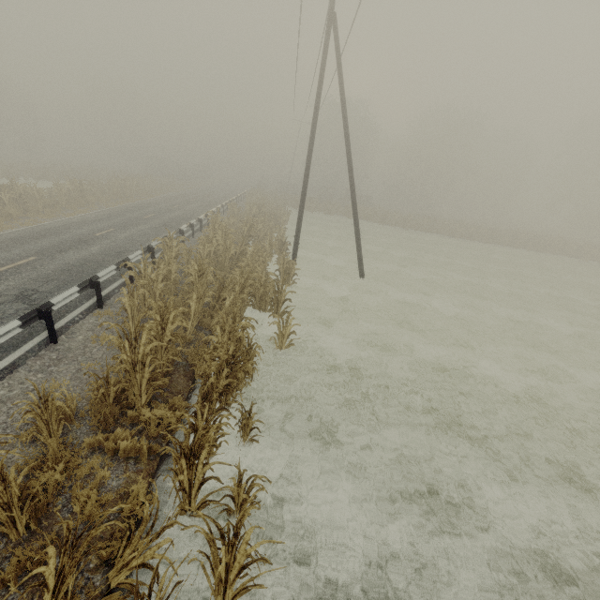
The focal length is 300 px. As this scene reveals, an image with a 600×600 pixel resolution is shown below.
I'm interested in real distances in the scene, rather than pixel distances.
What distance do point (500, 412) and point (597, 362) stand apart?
7.13m

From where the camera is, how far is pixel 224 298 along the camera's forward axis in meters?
9.61

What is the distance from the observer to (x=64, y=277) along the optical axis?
10242mm

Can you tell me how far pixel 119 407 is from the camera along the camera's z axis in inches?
224

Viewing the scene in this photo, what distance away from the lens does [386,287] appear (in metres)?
16.7

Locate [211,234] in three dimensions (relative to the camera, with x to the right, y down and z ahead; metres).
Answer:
(-4.18, -3.07, 14.15)

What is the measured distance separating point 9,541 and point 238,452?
3.19m

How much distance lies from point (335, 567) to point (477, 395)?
6.47 meters

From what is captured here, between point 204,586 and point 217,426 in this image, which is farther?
point 217,426

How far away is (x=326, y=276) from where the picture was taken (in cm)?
1711

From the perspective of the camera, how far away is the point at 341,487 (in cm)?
548

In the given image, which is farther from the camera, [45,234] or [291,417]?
[45,234]

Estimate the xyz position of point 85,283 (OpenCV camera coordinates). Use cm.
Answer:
(-611, -47, 856)

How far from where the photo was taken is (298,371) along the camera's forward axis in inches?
333

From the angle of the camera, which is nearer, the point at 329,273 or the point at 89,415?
the point at 89,415

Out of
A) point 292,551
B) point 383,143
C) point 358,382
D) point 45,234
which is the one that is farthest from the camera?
point 383,143

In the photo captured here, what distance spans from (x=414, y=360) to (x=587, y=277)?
25.7m

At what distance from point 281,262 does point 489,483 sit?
10199 mm

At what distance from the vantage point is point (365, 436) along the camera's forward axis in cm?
666

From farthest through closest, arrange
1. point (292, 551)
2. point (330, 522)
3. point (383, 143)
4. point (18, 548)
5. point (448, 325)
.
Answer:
1. point (383, 143)
2. point (448, 325)
3. point (330, 522)
4. point (292, 551)
5. point (18, 548)

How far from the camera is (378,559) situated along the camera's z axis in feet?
14.8
